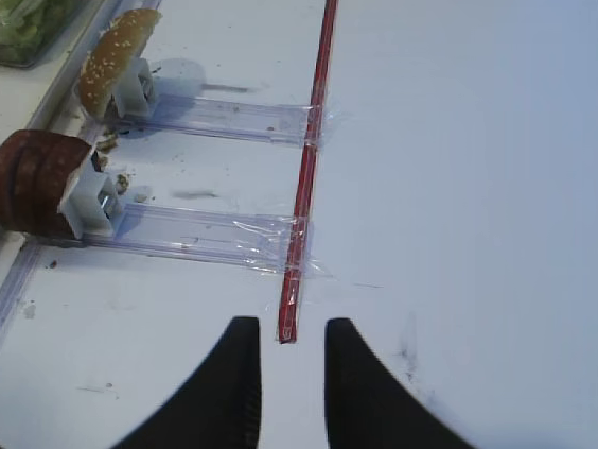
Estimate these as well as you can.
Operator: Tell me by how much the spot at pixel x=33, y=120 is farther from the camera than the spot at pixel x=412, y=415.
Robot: Estimated 11.7 in.
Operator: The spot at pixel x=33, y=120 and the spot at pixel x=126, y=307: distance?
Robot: About 6.6 in.
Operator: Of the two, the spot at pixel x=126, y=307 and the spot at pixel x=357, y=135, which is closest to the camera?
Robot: Pretty sure it's the spot at pixel x=126, y=307.
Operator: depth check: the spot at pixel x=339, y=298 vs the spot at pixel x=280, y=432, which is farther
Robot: Looks like the spot at pixel x=339, y=298.
